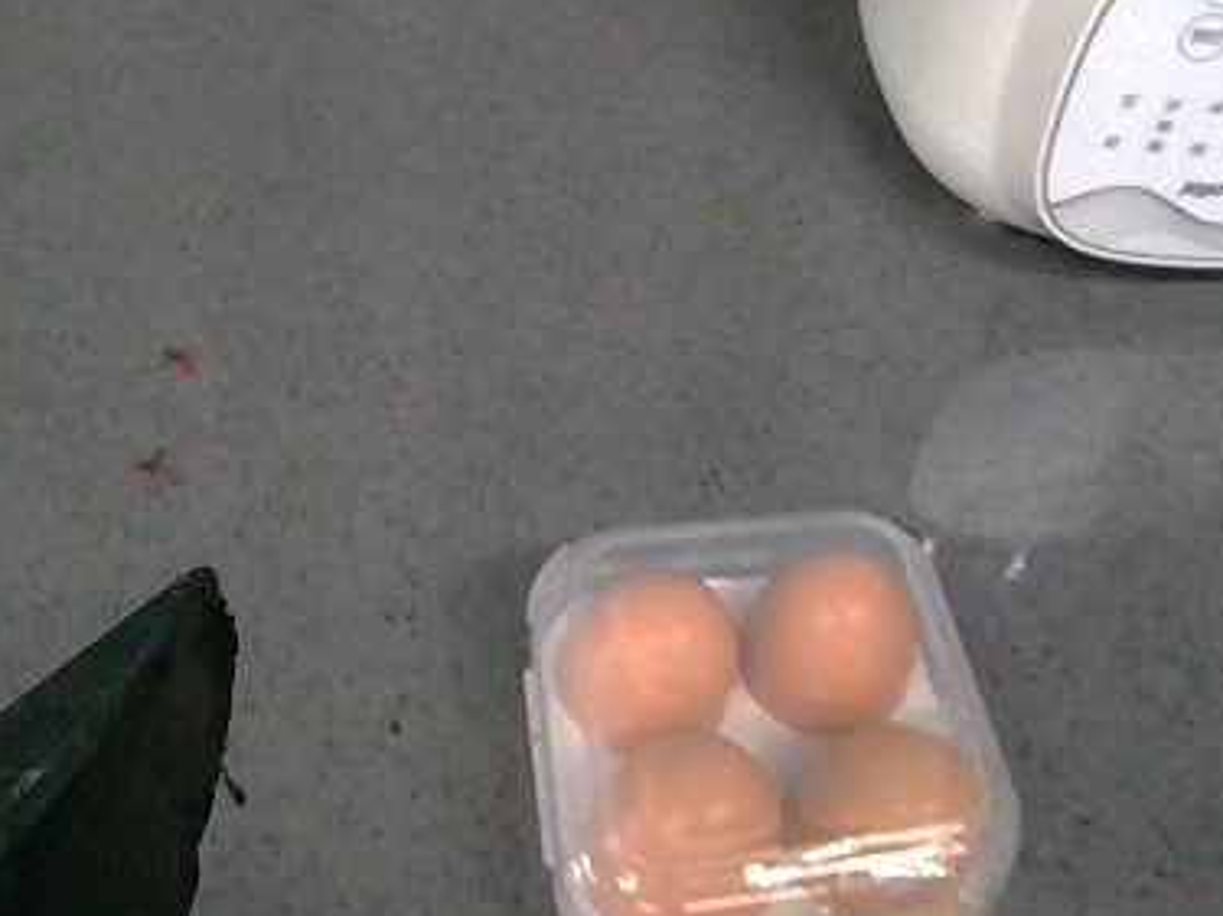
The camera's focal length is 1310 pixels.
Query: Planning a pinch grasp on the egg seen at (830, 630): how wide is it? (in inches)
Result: approx. 1.5 in
